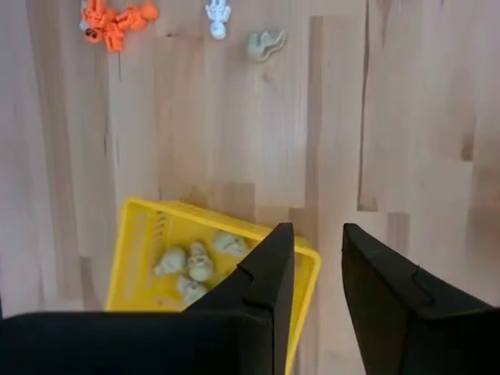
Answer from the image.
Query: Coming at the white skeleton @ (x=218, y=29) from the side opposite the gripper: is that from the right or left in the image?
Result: left
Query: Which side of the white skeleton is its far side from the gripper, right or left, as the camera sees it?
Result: left
